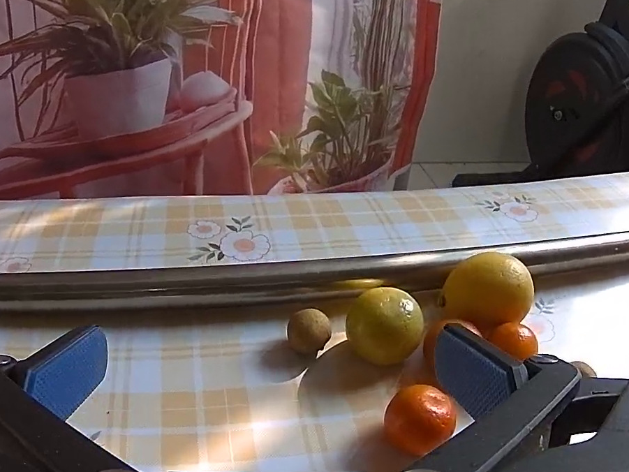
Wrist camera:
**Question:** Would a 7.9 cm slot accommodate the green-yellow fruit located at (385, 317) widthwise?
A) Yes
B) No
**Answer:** A

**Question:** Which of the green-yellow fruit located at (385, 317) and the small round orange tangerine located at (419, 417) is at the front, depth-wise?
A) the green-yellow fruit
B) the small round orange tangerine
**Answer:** B

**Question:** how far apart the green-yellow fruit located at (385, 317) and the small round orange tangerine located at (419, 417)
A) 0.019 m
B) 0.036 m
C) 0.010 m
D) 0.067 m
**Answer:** D

